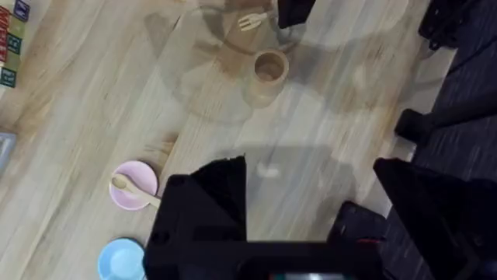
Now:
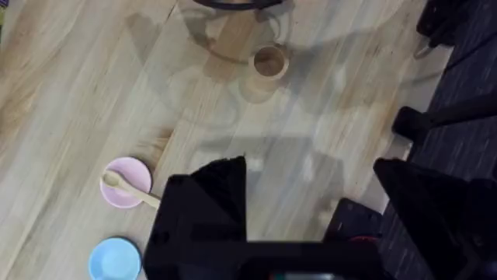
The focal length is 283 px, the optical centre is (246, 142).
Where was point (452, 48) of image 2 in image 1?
[455, 51]
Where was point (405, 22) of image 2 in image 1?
[407, 25]
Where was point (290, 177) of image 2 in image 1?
[292, 180]
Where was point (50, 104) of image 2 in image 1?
[64, 111]
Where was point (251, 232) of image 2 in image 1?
[253, 234]
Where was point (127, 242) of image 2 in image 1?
[134, 243]
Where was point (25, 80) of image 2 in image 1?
[41, 89]
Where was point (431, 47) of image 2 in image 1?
[433, 49]
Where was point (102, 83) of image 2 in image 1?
[112, 91]
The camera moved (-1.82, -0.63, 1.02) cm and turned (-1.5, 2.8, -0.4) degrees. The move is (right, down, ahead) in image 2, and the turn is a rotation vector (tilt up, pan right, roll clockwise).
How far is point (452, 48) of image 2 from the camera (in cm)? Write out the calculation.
Match in image 1: (455, 51)
Lens distortion: small
Without the rotation = (455, 51) rotated by (1.5, -2.8, 0.4) degrees = (437, 47)
Shift in x = 437 - 452 = -15 px
Pixels from centre = 437 - 246 = 191 px
Depth = (focal length * move right - pixels from centre * move ahead) / shift = (283 * (-1.82) - 191 * 1.02) / (-15) = (-515.06 - 194.82) / (-15) = -709.88 / (-15) = 47.3 cm
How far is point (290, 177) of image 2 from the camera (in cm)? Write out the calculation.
Match in image 1: (292, 180)
Lens distortion: small
Without the rotation = (292, 180) rotated by (1.5, -2.8, 0.4) degrees = (278, 173)
Shift in x = 278 - 290 = -12 px
Pixels from centre = 278 - 246 = 32 px
Depth = (focal length * move right - pixels from centre * move ahead) / shift = (283 * (-1.82) - 32 * 1.02) / (-12) = (-515.06 - 32.64) / (-12) = -547.7 / (-12) = 45.6 cm
